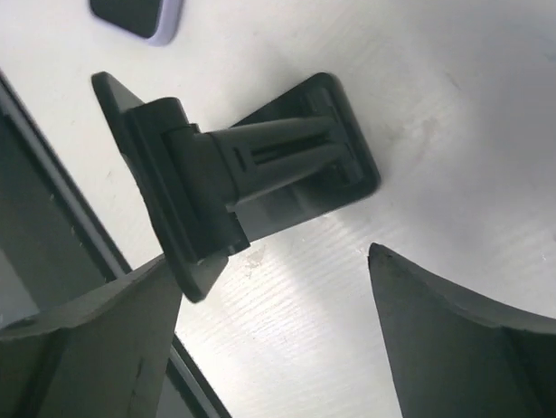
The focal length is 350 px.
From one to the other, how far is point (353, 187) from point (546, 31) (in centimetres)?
10.3

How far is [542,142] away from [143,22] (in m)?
0.231

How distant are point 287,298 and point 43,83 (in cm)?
27.7

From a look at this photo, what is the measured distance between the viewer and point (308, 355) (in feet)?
0.763

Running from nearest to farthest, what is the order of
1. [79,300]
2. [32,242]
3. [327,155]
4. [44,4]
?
[79,300], [327,155], [44,4], [32,242]

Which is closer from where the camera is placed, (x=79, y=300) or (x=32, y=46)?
(x=79, y=300)

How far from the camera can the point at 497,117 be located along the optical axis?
0.156 metres

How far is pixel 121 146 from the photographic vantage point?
0.095m

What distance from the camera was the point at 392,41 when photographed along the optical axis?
6.67 inches

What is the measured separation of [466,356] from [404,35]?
0.487 ft

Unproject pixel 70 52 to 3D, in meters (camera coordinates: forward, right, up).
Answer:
(0.280, -0.166, 0.124)

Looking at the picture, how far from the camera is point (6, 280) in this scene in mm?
413

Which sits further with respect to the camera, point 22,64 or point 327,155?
point 22,64

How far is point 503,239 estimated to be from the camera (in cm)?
16.5

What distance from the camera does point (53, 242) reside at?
344mm

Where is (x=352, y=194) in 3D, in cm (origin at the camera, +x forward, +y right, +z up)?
(19.0, 4.0, 0.8)

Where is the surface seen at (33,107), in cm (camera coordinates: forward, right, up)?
(31.9, -22.2, 9.2)

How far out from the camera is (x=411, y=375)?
102 mm

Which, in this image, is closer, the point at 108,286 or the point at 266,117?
the point at 108,286

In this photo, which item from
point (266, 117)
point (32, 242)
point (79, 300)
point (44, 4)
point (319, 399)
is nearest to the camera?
point (79, 300)

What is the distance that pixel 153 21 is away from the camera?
0.719 feet

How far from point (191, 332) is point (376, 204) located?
18.5cm

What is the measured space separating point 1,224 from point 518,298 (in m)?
0.476
